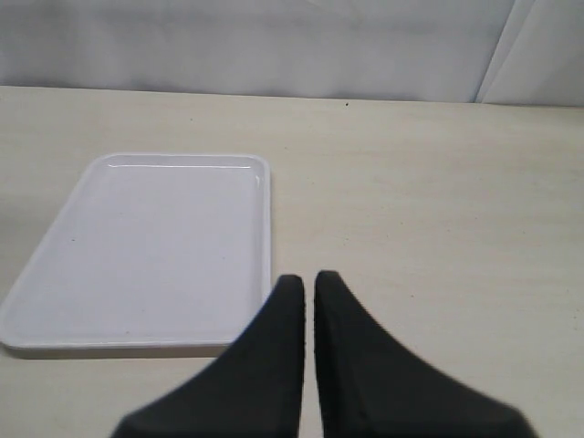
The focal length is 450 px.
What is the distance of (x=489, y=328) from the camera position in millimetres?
340

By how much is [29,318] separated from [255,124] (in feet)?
1.20

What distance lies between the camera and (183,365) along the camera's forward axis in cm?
30.6

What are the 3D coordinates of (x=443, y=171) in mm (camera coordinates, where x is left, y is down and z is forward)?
(-177, -35, 524)

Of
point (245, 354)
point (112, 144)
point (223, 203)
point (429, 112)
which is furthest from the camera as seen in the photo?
point (429, 112)

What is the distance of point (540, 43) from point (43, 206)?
2.142 feet

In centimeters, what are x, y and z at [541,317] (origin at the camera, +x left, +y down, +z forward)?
(-19.4, 9.0, 35.1)

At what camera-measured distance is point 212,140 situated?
56.3 cm

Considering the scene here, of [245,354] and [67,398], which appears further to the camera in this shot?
[67,398]

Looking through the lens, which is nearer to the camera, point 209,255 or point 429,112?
point 209,255

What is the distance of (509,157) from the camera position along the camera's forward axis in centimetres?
55.8

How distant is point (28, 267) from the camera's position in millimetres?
360

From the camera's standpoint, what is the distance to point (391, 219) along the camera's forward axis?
1.457 feet

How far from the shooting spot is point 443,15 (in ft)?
2.00

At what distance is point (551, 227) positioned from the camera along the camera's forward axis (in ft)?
1.46

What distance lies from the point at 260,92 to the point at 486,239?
40.5 centimetres

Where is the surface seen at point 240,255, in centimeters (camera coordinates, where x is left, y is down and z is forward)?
(4.4, 4.8, 39.0)

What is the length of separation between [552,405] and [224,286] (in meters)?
0.24

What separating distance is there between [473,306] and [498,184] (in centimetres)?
20.0

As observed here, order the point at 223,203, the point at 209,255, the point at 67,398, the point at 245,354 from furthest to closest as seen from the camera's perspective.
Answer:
the point at 223,203 → the point at 209,255 → the point at 67,398 → the point at 245,354

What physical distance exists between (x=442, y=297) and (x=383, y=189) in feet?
0.51

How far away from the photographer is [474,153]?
563 mm

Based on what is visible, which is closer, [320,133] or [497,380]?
[497,380]
